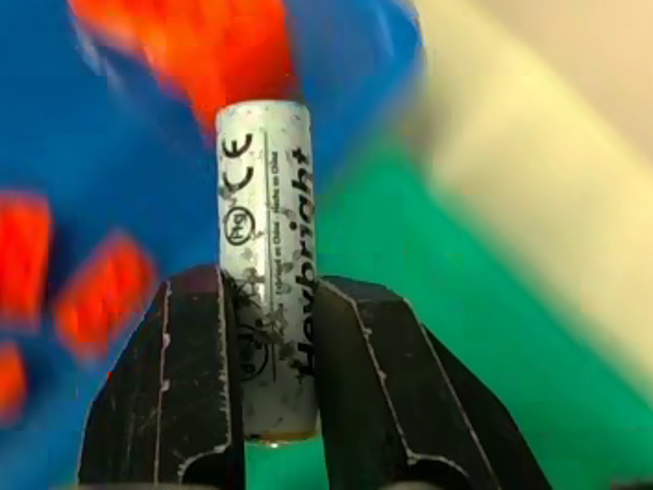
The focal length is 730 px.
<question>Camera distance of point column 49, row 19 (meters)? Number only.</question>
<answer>0.211</answer>
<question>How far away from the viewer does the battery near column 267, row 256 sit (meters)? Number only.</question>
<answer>0.102</answer>
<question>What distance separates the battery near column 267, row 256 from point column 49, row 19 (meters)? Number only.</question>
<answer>0.148</answer>
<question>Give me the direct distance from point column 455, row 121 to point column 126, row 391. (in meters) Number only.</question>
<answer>0.201</answer>
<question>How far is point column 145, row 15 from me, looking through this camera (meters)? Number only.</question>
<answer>0.203</answer>
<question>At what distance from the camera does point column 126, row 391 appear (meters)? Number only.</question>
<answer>0.068</answer>
